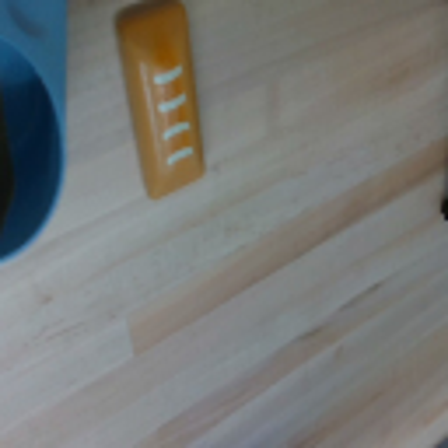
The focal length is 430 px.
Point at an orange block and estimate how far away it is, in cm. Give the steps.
Pixel: (155, 40)
Endpoints: (131, 103), (193, 95)
Apparent size = √((193 − 131)² + (103 − 95)²) = 63 px
True size ≈ 4.6 cm
Depth = focal length × true size ÷ apparent size = 430 × 4.6 ÷ 63 = 31.4 cm
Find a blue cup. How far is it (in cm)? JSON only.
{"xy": [29, 89], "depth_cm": 29.6}
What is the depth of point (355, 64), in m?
0.404
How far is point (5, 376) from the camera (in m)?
0.344
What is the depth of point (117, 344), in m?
0.379
